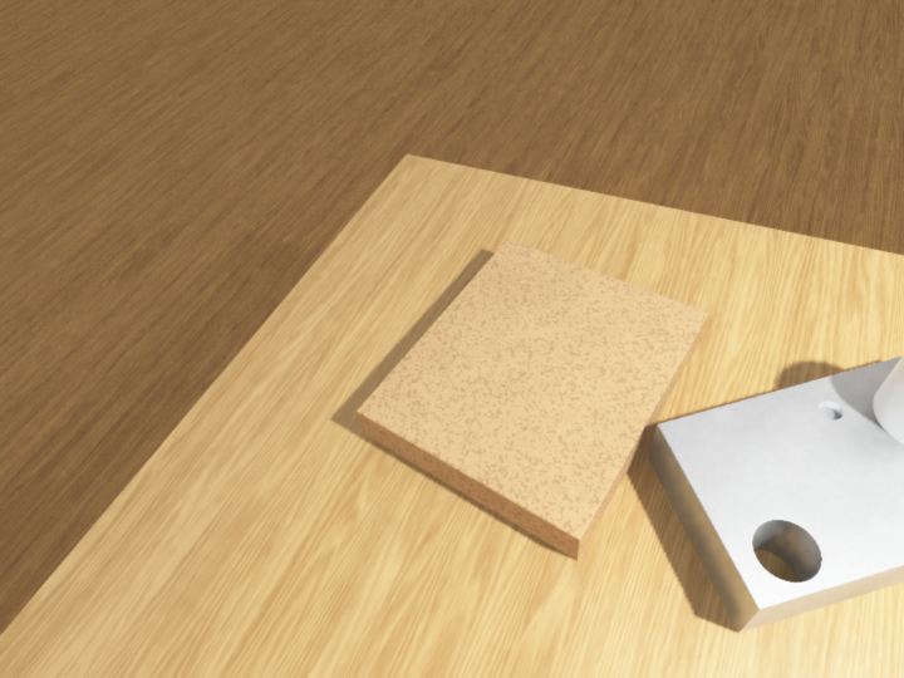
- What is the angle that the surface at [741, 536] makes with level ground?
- 0 deg
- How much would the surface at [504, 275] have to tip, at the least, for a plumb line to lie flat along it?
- 90 deg
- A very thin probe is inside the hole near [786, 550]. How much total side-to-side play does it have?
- 1.3 inches
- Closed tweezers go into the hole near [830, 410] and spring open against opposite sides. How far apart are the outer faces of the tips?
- 0.5 inches
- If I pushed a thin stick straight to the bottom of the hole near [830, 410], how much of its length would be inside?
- 0.2 inches
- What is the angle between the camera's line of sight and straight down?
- 40 deg
